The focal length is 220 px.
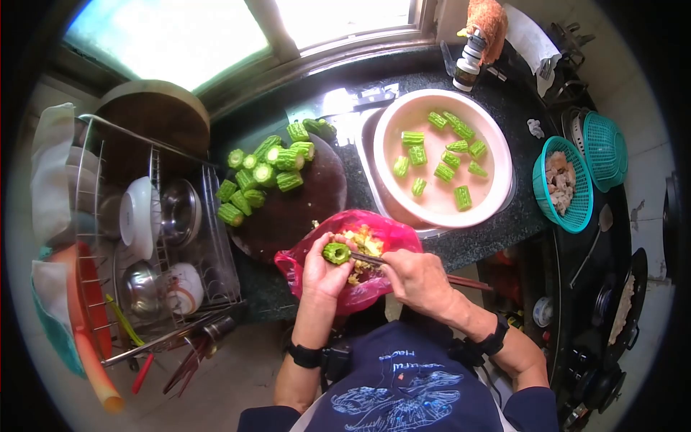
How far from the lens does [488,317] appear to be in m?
0.254

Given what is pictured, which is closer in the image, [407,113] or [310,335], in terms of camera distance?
[310,335]

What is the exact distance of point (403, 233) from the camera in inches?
16.78

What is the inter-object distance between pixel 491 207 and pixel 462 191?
88 millimetres

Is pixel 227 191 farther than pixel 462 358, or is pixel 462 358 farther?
pixel 227 191

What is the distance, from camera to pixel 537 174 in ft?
1.243

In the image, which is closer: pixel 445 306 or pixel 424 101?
pixel 445 306

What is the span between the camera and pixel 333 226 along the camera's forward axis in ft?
1.506

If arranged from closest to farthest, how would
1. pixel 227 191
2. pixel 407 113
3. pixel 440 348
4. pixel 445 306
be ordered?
pixel 445 306
pixel 440 348
pixel 227 191
pixel 407 113

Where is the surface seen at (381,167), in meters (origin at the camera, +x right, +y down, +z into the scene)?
(0.086, -0.139, 0.488)

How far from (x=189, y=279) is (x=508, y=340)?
0.657 metres

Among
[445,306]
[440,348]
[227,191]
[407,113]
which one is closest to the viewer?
[445,306]

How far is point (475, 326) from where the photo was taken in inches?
9.69

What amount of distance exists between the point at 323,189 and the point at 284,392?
0.400 metres

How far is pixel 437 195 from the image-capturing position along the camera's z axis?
559 millimetres

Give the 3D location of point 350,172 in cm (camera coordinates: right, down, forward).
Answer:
(1.4, -12.7, 49.4)

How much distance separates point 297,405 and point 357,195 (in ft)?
1.440

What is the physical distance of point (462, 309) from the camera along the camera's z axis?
0.258 m

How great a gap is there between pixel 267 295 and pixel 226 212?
226mm

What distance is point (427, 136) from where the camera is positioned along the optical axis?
1.825ft

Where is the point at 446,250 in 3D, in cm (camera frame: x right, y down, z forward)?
(23.3, 5.1, 46.5)

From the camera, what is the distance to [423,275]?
0.279m

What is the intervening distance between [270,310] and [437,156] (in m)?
0.601
